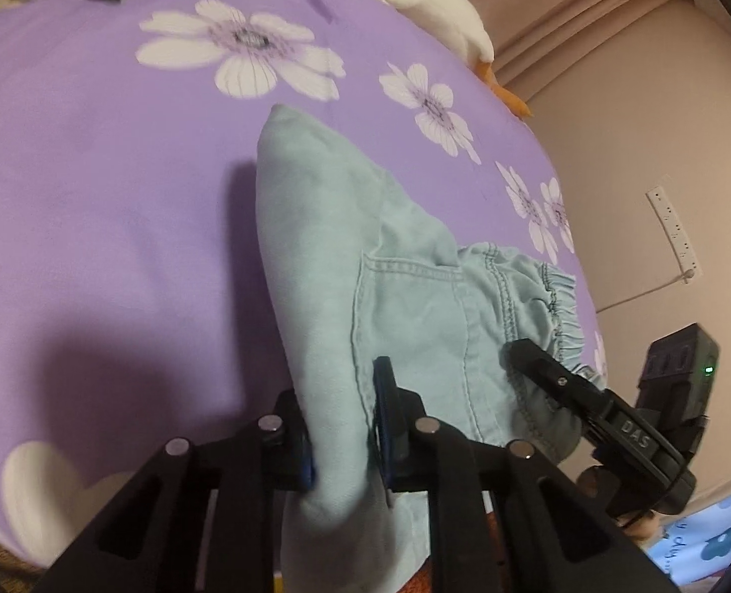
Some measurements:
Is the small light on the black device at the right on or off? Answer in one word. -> On
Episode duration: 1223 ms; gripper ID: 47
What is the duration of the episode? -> 1223 ms
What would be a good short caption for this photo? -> Gripper holding pale blue denim over a bed
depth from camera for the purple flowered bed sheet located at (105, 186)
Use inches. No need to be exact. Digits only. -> 4
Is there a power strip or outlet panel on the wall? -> Yes, on the right
